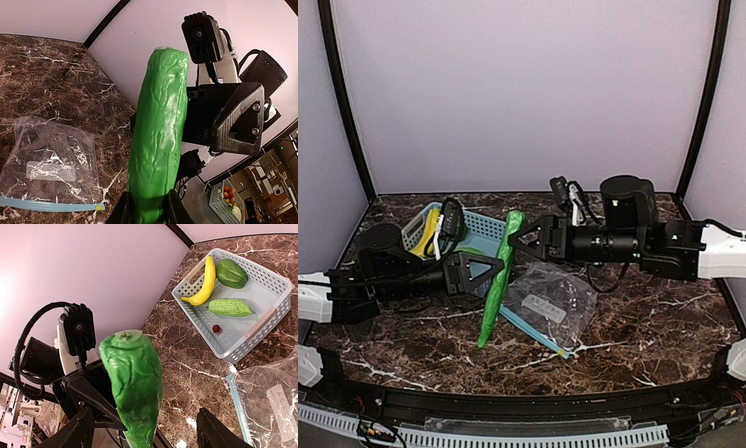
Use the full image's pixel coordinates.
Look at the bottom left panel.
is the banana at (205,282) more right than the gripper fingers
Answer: yes
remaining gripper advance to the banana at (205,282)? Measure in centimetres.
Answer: approx. 36.4 centimetres
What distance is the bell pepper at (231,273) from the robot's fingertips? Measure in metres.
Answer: approx. 0.414 metres
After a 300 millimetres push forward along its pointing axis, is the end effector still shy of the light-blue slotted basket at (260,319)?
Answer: no
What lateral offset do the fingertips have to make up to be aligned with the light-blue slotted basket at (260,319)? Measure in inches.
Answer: 8.0 inches to the right
